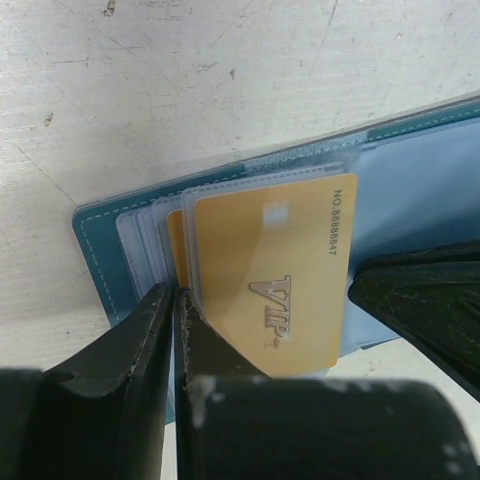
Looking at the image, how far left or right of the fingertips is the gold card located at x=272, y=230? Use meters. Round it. About 0.03 meters right.
